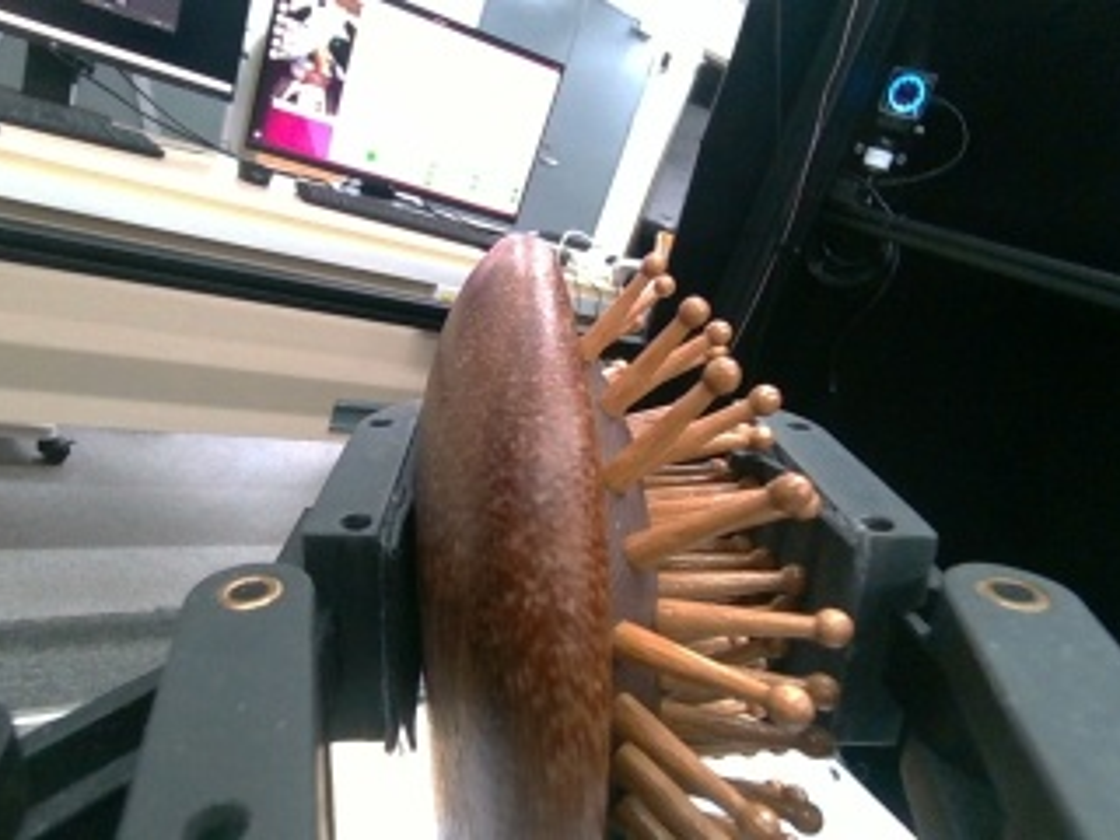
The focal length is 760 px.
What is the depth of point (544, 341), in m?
0.08
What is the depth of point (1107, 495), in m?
1.04
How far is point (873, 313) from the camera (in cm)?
135.1
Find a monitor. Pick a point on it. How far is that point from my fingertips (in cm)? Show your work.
Where the fingertips would meet: pixel (570, 470), depth ~ 11.4 cm
Monitor: pixel (404, 103), depth ~ 155.2 cm
Forward = object depth - fingertip depth = 155.2 - 11.4 = 143.8 cm
Right of the fingertips ~ -21.8 cm
Down from the fingertips ~ -65.7 cm
Distance = sqrt(forward**2 + right**2 + down**2) = sqrt(143.8**2 + (-21.8)**2 + (-65.7)**2) = 159.6 cm
